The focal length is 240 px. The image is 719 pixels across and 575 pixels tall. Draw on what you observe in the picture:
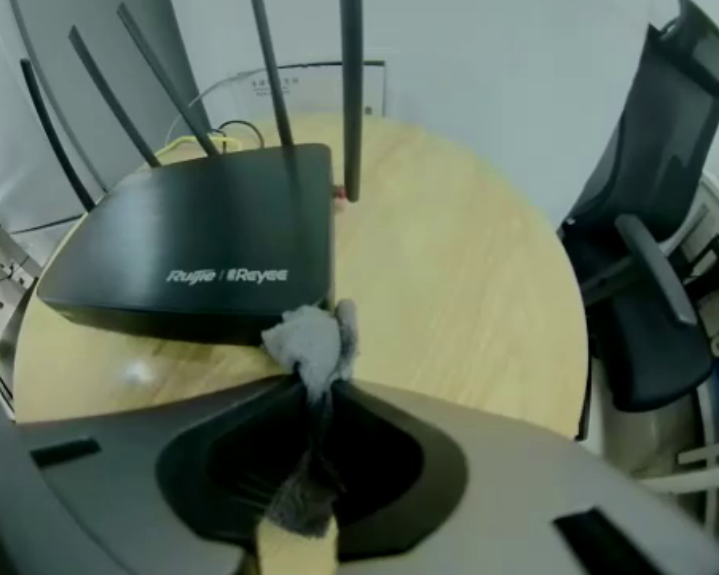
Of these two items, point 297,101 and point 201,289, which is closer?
point 201,289

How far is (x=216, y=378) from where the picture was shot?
0.381 feet

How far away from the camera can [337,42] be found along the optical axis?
28.3 cm

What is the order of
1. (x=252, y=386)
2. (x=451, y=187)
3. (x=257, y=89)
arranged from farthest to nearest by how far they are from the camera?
1. (x=257, y=89)
2. (x=451, y=187)
3. (x=252, y=386)

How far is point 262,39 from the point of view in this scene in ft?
0.395

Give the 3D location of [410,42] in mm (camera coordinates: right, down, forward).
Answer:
(101, -394, 277)

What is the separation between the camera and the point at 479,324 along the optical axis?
0.147 m

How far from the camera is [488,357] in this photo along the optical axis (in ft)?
0.445

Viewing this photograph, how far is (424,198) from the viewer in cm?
21.9

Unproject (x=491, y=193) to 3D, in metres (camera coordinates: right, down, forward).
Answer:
(0.141, -0.094, 0.228)

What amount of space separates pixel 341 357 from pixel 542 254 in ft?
0.620

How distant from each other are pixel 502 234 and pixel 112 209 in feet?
1.151

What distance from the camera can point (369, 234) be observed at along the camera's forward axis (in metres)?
0.189

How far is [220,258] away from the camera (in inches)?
4.60

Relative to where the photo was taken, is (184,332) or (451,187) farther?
(451,187)

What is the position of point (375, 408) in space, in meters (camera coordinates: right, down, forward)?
(0.006, 0.044, 0.085)

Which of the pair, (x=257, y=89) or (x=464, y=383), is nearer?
(x=464, y=383)

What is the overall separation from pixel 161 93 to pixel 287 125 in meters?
0.576

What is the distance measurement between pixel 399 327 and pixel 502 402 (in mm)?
72

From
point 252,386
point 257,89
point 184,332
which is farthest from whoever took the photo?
point 257,89

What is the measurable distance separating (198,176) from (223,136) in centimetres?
22.3

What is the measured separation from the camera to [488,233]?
19.4cm

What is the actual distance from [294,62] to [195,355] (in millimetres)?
487
